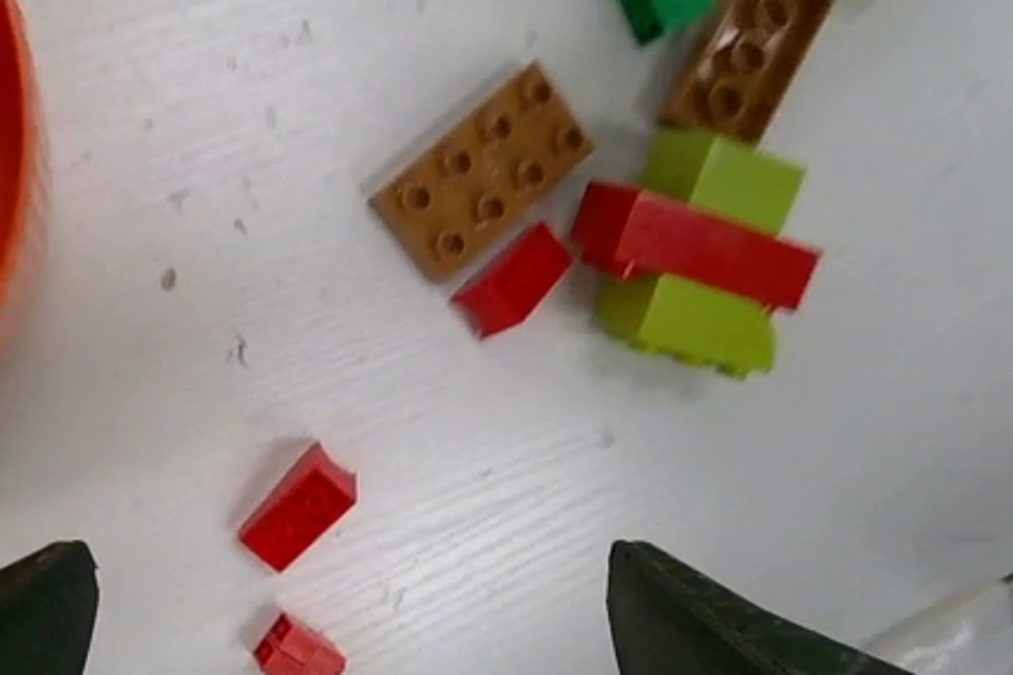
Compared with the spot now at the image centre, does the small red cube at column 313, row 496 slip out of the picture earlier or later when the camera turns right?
earlier
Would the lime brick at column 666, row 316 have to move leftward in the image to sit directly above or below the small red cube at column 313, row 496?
yes
